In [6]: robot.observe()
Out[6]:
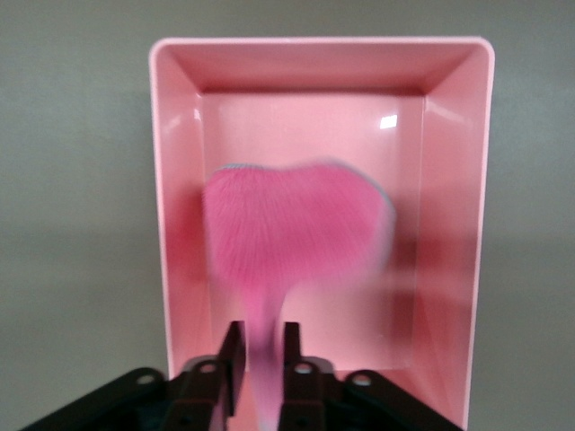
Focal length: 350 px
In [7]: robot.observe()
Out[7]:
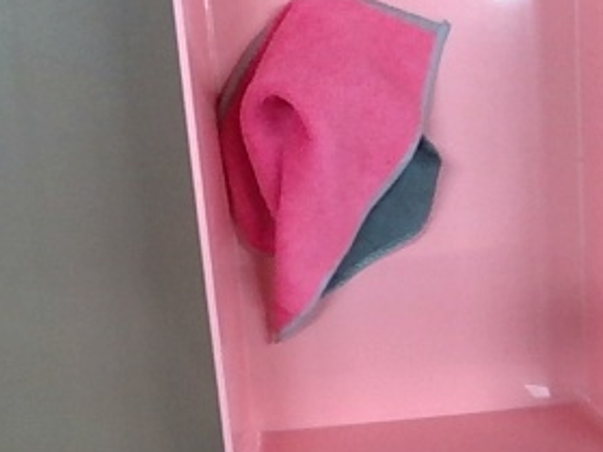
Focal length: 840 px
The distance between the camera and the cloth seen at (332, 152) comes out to 46.7 centimetres.
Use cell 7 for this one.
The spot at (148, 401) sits 54.0 centimetres from the camera.
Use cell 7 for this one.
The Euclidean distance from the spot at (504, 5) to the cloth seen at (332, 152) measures 14.8 centimetres.
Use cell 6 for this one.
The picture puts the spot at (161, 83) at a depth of 25.2 centimetres.
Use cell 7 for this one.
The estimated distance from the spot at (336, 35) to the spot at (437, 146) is 9.7 centimetres.
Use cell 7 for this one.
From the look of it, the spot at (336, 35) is 48.2 centimetres from the camera.
